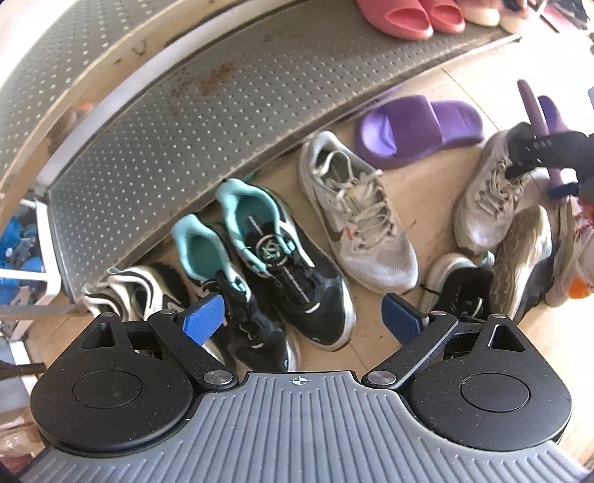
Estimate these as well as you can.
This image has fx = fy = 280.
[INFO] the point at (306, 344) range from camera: 38 centimetres.
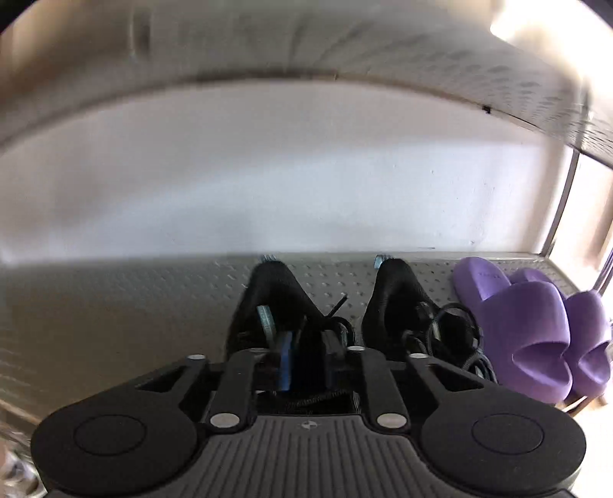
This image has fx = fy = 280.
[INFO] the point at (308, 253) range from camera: 42 centimetres.
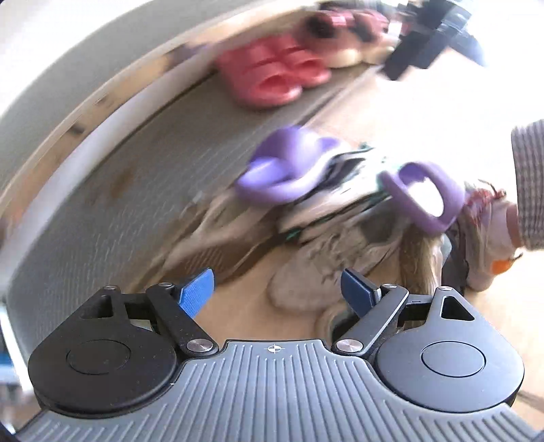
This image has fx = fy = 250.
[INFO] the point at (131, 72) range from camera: 14 centimetres.
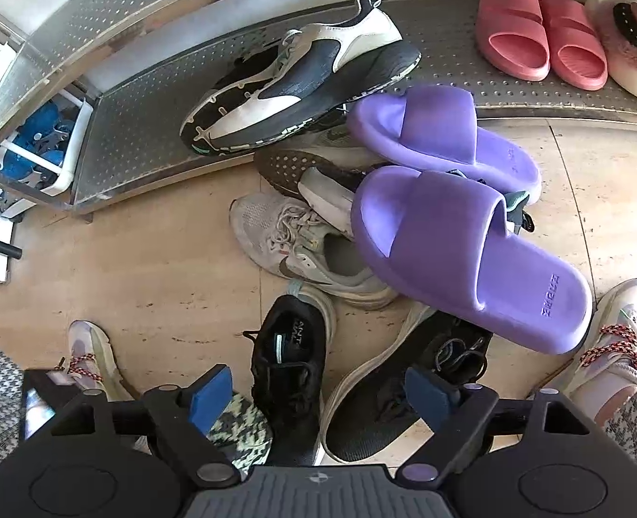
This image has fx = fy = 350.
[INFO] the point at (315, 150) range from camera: 39 centimetres.
